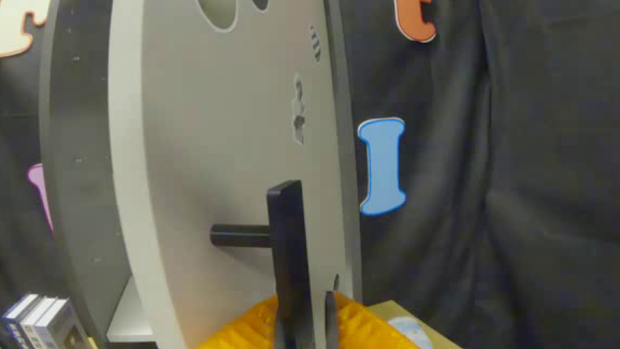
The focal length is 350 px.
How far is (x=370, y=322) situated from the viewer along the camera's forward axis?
4.56 inches

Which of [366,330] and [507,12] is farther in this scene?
[507,12]

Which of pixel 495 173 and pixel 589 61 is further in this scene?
pixel 495 173

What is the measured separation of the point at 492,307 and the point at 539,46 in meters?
1.059

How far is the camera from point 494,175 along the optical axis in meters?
1.104

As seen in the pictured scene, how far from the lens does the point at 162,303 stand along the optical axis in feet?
0.320

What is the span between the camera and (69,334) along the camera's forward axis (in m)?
0.539

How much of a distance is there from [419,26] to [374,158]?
51.6cm

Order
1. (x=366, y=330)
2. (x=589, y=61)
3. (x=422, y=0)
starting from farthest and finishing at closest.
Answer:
1. (x=422, y=0)
2. (x=589, y=61)
3. (x=366, y=330)

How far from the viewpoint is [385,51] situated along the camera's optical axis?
0.986 metres

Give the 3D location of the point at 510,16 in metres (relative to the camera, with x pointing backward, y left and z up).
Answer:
(-0.938, -0.684, 0.606)

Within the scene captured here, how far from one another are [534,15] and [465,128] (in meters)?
0.508

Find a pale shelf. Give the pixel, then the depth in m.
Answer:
(133, 319), 0.446 m

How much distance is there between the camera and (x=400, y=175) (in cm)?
105.2

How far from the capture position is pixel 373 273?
3.568 feet

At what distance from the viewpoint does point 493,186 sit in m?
1.114

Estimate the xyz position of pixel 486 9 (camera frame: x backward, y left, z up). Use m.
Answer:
(-1.020, -0.636, 0.675)

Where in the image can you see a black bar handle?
(290, 242)

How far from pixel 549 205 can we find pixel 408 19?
31.70 inches
